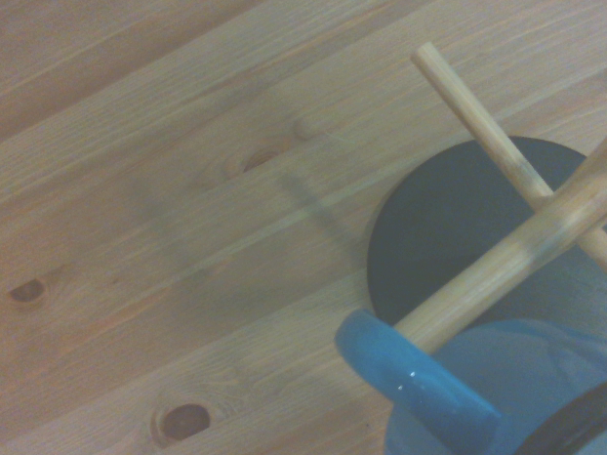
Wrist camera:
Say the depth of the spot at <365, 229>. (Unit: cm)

~37 centimetres

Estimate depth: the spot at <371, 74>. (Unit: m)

~0.39 metres

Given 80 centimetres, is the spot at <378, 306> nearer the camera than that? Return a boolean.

true

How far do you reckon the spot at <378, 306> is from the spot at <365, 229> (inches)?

~2 inches

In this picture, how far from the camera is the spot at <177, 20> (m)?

~0.42 metres

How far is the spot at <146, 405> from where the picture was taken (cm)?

~37 centimetres

